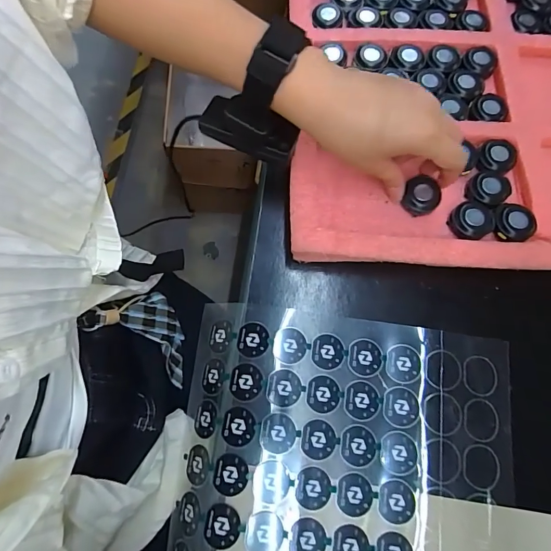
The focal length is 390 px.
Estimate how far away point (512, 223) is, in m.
0.288
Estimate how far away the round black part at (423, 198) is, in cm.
29.9
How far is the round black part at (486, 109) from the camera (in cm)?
32.1
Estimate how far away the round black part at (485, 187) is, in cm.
30.0
